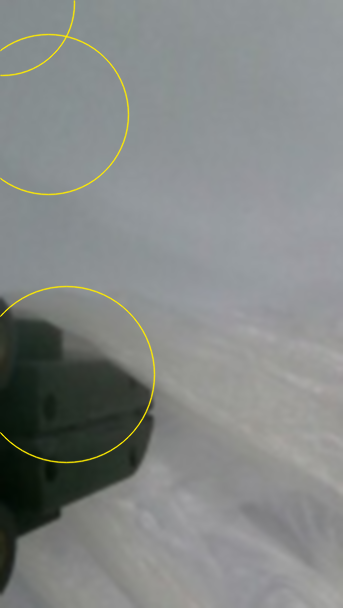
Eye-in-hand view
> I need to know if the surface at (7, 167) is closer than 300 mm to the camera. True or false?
True.
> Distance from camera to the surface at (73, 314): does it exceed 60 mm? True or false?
True.
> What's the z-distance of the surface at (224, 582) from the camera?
It's 127 mm away.
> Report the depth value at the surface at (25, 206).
I'd estimate 120 mm.
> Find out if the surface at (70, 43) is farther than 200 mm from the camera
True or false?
False.
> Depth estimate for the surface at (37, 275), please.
I'd estimate 120 mm.
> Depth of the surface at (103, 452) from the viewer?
About 89 mm from the camera.
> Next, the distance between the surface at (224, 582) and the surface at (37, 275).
~70 mm
